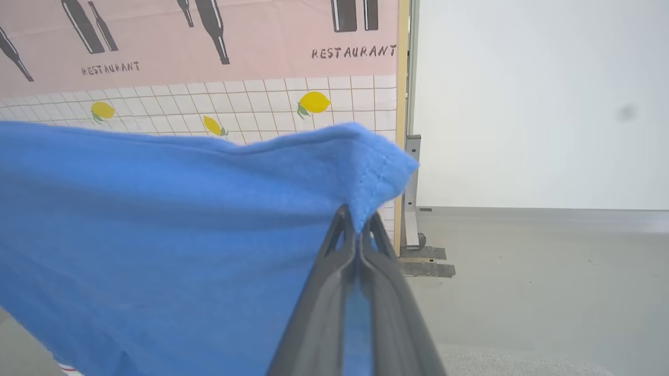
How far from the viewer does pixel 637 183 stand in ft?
2.823

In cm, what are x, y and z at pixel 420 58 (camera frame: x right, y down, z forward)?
(22.6, -33.8, 73.8)

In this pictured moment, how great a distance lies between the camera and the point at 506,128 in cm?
81.8

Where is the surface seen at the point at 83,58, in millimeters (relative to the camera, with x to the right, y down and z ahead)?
(-617, -319, 705)

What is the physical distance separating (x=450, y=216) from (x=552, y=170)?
36.4cm

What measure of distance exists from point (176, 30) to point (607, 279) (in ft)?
4.437

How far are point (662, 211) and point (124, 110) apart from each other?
173.5 cm

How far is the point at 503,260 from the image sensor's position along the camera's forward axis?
92.7cm

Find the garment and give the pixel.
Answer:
(148,239)

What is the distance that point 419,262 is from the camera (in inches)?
37.58

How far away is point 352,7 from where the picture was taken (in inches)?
21.68

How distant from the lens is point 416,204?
1.064 meters

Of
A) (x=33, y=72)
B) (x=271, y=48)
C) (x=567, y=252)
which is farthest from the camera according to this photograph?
(x=567, y=252)

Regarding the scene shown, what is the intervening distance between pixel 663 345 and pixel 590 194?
46.2 cm

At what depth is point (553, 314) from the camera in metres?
0.770

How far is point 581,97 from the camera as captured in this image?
729mm

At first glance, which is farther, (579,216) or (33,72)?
(579,216)

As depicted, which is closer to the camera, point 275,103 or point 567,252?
point 275,103
